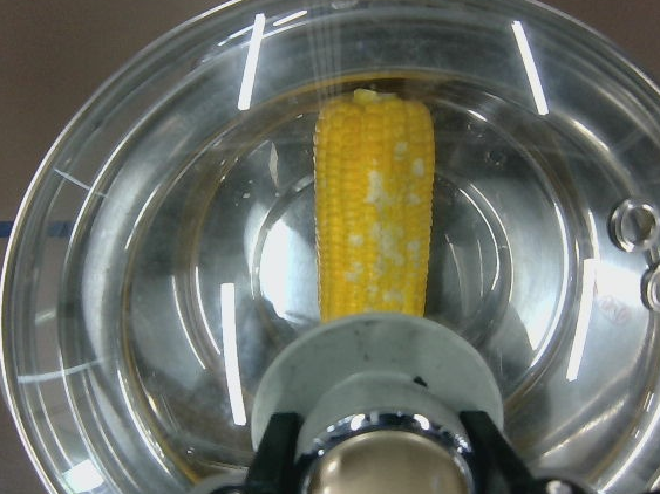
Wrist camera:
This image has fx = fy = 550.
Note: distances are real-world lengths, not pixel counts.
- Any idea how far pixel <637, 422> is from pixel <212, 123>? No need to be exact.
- Approximately 19 cm.
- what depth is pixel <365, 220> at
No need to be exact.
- Approximately 22 cm.
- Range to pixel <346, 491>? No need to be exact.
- Approximately 13 cm.
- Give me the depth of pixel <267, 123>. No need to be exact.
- Approximately 22 cm.
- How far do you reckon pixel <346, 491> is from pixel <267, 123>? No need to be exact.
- Approximately 14 cm.
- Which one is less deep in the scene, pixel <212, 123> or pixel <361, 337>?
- Pixel <361, 337>.
